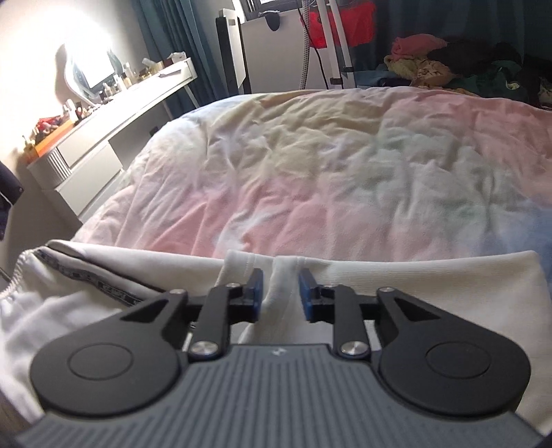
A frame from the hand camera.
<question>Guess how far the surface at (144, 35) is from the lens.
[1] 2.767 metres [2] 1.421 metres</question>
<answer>[2] 1.421 metres</answer>
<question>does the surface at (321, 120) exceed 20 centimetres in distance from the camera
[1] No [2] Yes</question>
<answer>[2] Yes</answer>
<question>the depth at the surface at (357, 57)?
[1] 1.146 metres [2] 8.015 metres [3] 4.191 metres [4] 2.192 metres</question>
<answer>[1] 1.146 metres</answer>
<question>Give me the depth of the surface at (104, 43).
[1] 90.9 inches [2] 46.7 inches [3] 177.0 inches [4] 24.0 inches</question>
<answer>[2] 46.7 inches</answer>
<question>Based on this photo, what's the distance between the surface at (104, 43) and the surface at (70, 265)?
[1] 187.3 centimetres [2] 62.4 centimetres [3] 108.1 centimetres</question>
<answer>[1] 187.3 centimetres</answer>
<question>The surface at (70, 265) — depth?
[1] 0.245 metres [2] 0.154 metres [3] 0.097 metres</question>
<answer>[1] 0.245 metres</answer>
